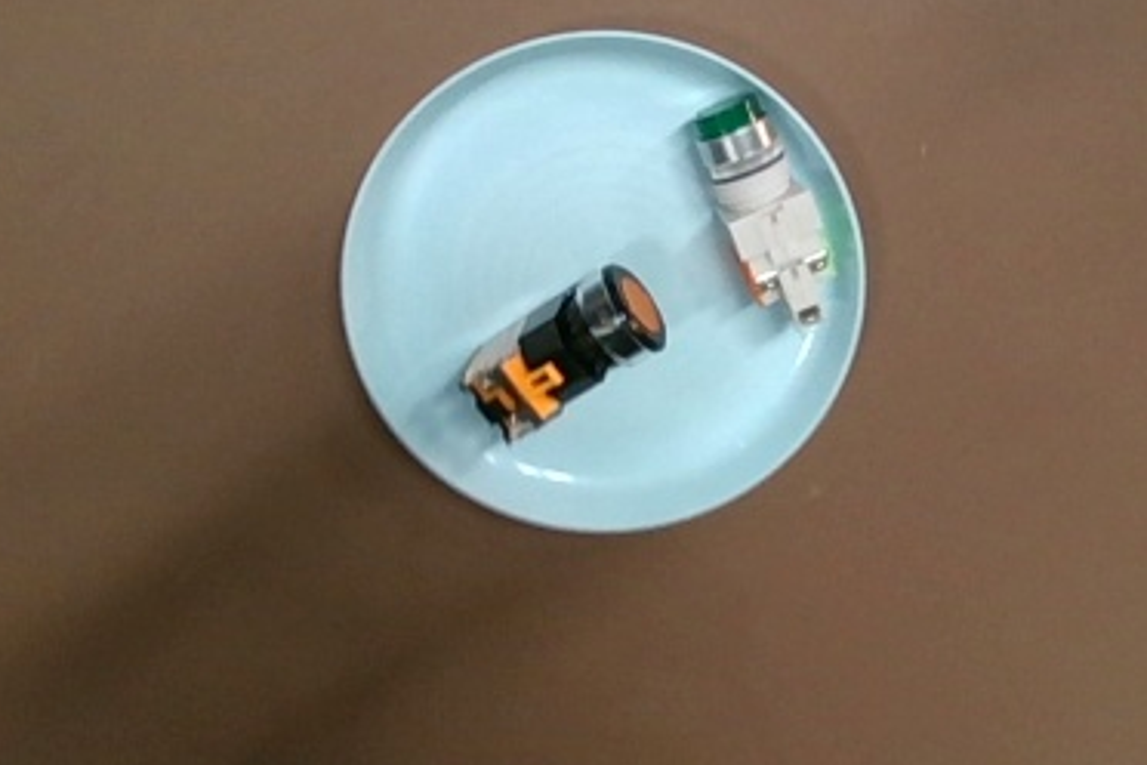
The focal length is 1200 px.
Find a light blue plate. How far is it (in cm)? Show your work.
Location: (544, 168)
Endpoints: (343, 280), (861, 280)
Apparent size = 861 − 343 = 518 px
Actual size ≈ 18.3 cm
Depth = focal length × actual size / apparent size = 1200 × 18.3 / 518 = 42.4 cm
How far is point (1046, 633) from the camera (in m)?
0.514
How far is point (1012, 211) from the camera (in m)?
0.444
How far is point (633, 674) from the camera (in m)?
0.500
